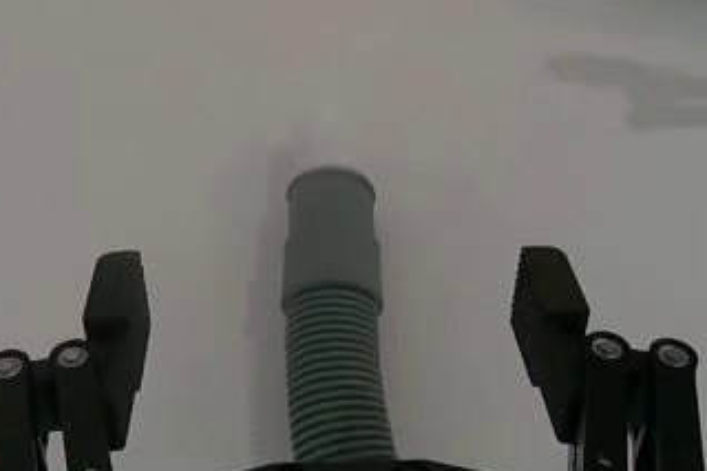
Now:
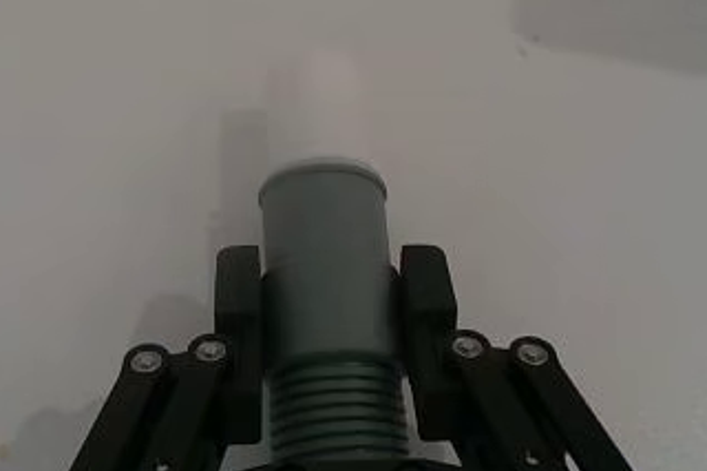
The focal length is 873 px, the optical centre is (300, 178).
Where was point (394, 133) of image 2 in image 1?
[389, 160]
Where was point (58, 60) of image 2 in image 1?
[160, 124]
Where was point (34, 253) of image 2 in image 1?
[144, 247]
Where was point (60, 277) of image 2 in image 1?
[162, 262]
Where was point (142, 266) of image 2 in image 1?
[216, 254]
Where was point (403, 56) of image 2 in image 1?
[397, 108]
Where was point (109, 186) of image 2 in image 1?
[194, 204]
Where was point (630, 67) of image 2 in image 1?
[565, 107]
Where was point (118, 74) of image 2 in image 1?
[200, 131]
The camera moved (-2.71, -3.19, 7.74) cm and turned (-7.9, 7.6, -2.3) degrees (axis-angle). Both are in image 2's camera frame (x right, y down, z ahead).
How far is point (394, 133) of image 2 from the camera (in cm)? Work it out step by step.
Same point in image 1: (389, 160)
Lens distortion: small
With the camera's turn undone = (389, 160) rotated by (7.9, -7.6, 2.3) degrees = (276, 40)
Disparity in x = 276 - 394 = -118 px
Pixels from centre = 276 - 300 = -24 px
Depth = (focal length · move right - pixels from centre · move ahead) / disparity = (873 · (-2.71) - (-24) · 7.74) / (-118) = (-2365.83 - (-185.76)) / (-118) = -2180.07 / (-118) = 18.5 cm
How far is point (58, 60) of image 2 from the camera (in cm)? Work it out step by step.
Same point in image 1: (160, 124)
Lens distortion: small
With the camera's turn undone = (160, 124) rotated by (7.9, -7.6, 2.3) degrees = (39, -11)
Disparity in y = -11 - 60 = -71 px
Pixels from centre = -11 - 178 = -189 px
Depth = (focal length · move down - pixels from centre · move ahead) / disparity = (873 · (-3.19) - (-189) · 7.74) / (-71) = (-2784.87 - (-1462.86)) / (-71) = -1322.01 / (-71) = 18.6 cm
